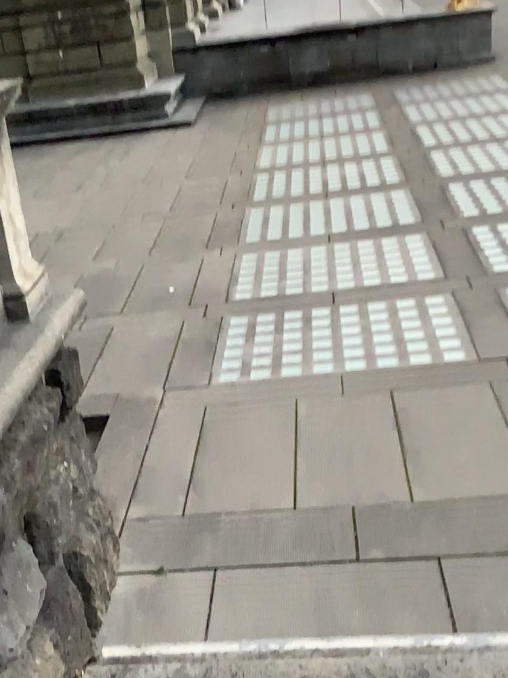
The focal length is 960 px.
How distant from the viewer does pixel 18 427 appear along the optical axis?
4.04m

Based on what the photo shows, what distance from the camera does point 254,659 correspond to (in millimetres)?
4573

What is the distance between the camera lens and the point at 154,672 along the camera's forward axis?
14.4 feet

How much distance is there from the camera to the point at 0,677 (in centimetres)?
382

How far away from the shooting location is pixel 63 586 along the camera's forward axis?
458 cm
